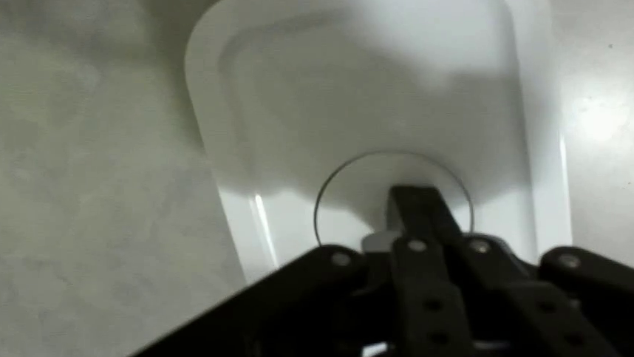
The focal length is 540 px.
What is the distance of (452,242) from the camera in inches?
5.21

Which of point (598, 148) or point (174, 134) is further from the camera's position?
point (174, 134)

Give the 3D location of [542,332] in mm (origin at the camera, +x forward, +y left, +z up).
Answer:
(90, -37, -26)

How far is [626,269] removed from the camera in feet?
0.386

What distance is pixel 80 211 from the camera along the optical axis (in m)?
0.392

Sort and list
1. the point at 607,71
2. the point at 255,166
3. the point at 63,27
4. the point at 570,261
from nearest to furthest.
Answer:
the point at 570,261 < the point at 255,166 < the point at 607,71 < the point at 63,27

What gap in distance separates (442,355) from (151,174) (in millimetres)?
315

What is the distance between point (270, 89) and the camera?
0.187 meters

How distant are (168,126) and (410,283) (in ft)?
0.912

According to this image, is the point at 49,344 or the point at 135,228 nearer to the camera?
the point at 135,228

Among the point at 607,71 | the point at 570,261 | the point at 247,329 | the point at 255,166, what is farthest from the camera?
the point at 607,71

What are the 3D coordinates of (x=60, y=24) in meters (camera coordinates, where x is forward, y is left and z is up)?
(0.336, 0.159, 0.096)

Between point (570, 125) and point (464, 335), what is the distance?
0.267 metres

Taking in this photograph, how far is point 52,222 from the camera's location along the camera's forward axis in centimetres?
39.9

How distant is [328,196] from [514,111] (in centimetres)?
7.1

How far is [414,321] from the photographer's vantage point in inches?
3.66

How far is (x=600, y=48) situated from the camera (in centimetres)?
29.8

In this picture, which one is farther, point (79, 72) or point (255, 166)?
point (79, 72)

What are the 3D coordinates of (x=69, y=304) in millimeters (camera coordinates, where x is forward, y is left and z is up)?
(429, 193, -98)

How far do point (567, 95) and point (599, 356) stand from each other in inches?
10.24

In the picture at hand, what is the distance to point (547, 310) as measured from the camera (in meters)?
0.096

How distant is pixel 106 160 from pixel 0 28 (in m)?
0.105

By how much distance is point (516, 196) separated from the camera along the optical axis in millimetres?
186
